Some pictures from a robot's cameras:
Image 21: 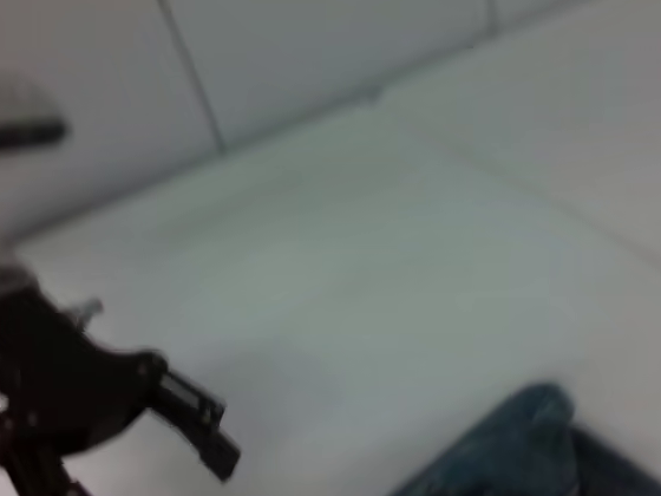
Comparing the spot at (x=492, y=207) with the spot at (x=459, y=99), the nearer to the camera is the spot at (x=492, y=207).
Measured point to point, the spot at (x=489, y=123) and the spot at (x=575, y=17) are 30.7 centimetres apart.
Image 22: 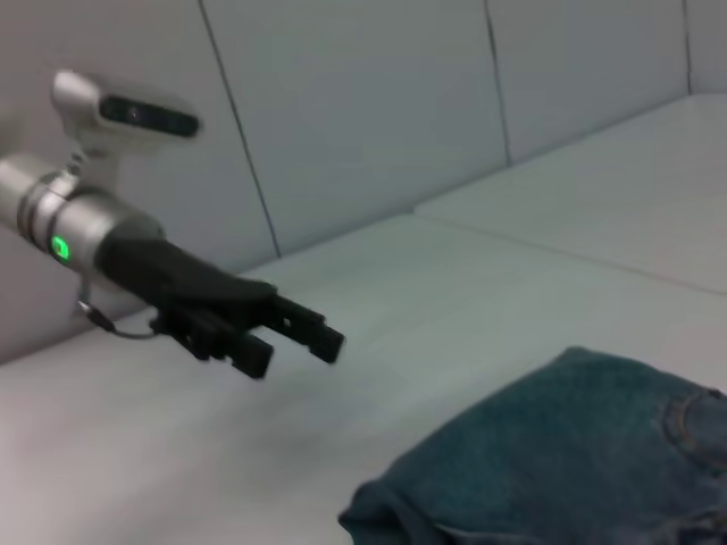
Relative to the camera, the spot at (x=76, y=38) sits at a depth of 81.4 centimetres.
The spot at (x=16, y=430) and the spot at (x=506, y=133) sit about 82.4 centimetres from each other.
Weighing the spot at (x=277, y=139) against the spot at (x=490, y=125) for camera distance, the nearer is the spot at (x=277, y=139).
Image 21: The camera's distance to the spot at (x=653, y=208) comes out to 63.4 centimetres.
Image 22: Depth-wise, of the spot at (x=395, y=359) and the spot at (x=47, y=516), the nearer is the spot at (x=47, y=516).
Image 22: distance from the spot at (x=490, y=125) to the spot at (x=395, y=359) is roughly 62.2 centimetres
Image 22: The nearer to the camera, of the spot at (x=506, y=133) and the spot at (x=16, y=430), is the spot at (x=16, y=430).
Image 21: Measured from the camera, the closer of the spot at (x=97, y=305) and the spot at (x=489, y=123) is the spot at (x=97, y=305).
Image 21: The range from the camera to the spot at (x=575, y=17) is 103.1 centimetres.
